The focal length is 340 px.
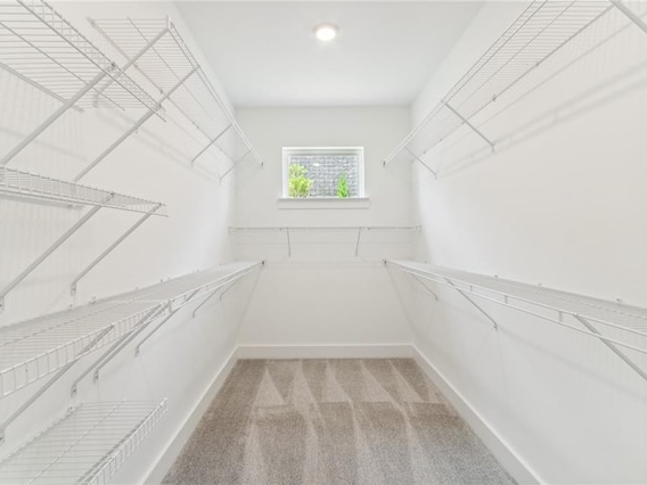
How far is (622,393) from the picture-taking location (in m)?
1.05

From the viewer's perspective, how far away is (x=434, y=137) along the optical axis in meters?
2.37

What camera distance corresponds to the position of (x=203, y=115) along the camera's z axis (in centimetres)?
207

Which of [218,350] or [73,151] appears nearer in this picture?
[73,151]

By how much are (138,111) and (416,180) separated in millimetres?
2272

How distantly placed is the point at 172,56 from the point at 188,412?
1.90 metres

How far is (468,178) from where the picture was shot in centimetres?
201

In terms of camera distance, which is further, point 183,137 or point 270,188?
point 270,188

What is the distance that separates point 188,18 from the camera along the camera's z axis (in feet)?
6.05

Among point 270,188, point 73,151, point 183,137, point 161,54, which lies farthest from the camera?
point 270,188

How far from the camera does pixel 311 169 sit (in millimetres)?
3272

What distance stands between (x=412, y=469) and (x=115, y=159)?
6.20 feet

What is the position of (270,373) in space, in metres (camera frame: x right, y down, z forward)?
(-0.43, 1.07, 2.75)

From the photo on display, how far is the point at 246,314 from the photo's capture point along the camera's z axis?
3115 millimetres

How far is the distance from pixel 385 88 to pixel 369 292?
1.74m

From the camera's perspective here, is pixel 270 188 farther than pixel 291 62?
Yes

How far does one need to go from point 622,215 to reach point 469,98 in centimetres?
114

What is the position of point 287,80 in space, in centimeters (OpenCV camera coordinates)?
(-27, -123, 257)

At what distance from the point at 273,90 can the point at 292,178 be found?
784mm

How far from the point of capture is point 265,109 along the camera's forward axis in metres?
3.11

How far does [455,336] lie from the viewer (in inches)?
88.3

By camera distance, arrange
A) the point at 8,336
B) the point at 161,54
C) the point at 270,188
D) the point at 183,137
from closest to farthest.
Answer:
the point at 8,336, the point at 161,54, the point at 183,137, the point at 270,188

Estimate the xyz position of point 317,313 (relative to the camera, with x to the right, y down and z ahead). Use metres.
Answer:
(-0.06, 0.65, 3.12)
